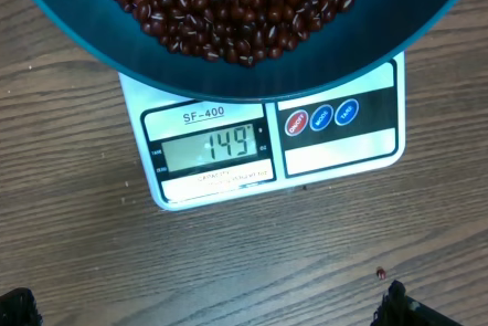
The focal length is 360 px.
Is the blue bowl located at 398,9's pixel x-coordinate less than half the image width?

no

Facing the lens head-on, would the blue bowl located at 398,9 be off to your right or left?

left

